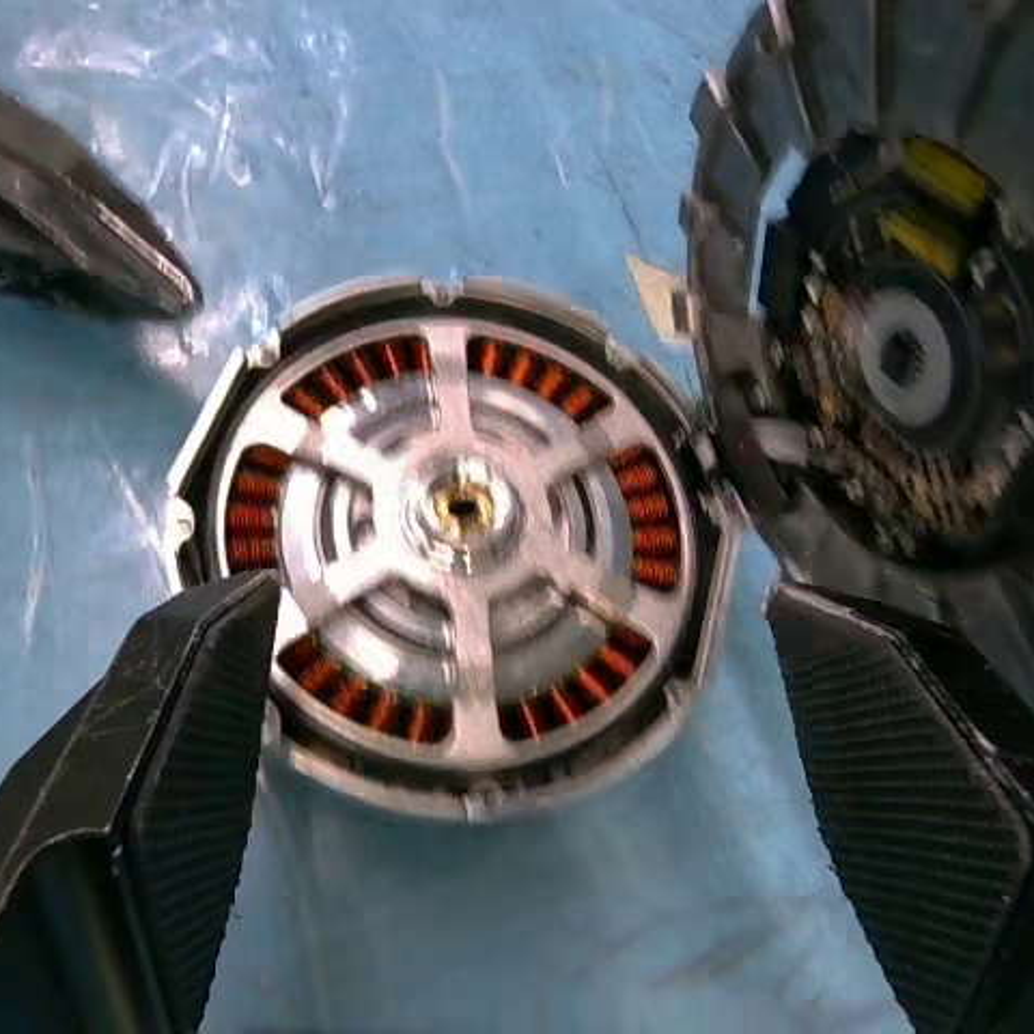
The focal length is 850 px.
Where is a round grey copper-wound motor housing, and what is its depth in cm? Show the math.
Location: (483, 500)
Edges: (318, 298), (600, 785)
Apparent span = √((600 - 318)² + (785 - 298)²) = 563 px
Physical span ≈ 8.7 cm
Depth = focal length · physical span / apparent span = 850 · 8.7 / 563 = 13.1 cm
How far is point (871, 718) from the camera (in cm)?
8.1
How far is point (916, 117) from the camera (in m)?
0.084
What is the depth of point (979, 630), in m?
0.096
